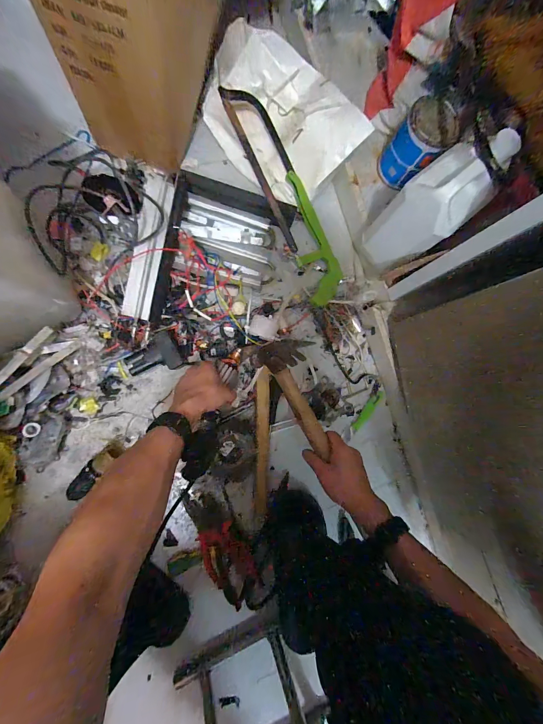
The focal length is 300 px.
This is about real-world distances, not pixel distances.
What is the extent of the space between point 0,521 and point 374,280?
0.86m

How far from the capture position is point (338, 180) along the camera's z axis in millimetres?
681

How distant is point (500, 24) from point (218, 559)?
1.04 meters

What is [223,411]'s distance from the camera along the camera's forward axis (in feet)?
2.01

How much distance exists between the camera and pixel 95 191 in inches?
21.85

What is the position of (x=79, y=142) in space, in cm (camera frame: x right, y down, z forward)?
(-40.3, -46.0, 62.3)

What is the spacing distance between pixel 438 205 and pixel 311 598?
697 millimetres

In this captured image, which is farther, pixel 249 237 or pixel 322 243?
pixel 322 243

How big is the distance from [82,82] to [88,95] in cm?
1.7

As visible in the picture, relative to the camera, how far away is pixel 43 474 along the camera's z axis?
56.6 cm

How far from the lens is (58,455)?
22.70 inches

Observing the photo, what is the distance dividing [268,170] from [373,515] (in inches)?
29.08

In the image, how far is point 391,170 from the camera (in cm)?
63.1

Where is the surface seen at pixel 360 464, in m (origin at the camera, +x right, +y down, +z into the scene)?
(0.148, 0.169, 0.493)

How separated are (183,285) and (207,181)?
0.23 m

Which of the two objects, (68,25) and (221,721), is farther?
(221,721)

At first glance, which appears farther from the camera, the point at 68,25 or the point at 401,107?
the point at 401,107

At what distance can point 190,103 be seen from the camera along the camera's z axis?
0.63m

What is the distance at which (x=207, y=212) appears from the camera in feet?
2.12

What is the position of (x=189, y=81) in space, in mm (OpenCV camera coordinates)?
(-169, -574, 609)

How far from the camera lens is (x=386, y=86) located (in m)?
0.60
